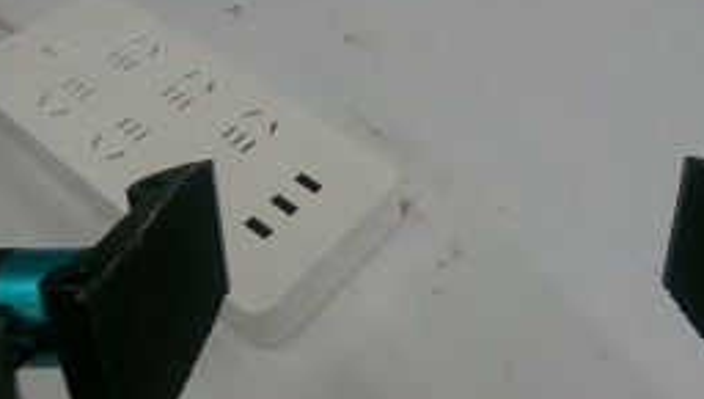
**Question:** I'm trying to figure out if the surface at 34,306 or the strip seen at 158,127 is closer to the camera. Which?
**Answer:** the surface at 34,306

**Question:** How far apart are the strip seen at 158,127 and the surface at 103,257 in real space, point to point? Roughly is fine.
**Answer:** Around 204mm, point to point.

**Question:** What distance separates the surface at 405,218 from the surface at 34,306? Roughly is fine.
**Answer:** The distance is about 200mm.

